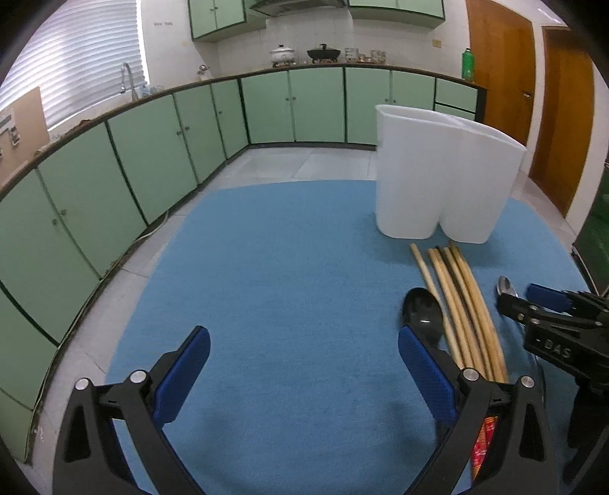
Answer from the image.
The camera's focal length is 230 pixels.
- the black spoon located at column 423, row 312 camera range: 6 inches.
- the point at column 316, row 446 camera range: 4 inches.
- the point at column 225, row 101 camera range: 60 inches.
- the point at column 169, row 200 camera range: 49 inches.
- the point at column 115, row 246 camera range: 37 inches.
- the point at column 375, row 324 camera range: 6 inches.
